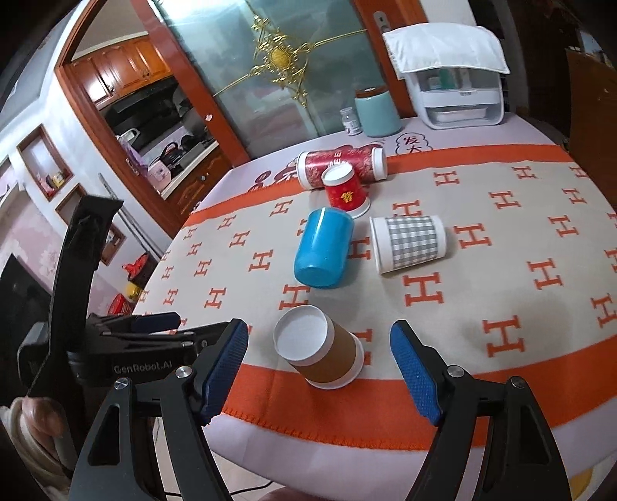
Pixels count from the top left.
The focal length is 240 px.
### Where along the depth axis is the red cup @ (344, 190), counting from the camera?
39.0 cm

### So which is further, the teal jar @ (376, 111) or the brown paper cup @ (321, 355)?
The teal jar

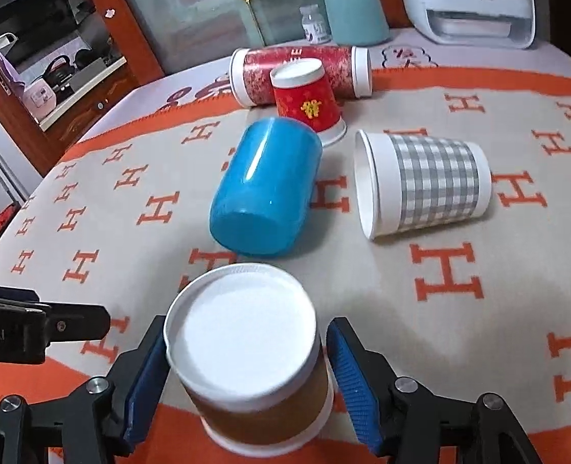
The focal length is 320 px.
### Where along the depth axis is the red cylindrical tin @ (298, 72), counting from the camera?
29.3 cm

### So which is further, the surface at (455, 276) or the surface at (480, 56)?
The surface at (480, 56)

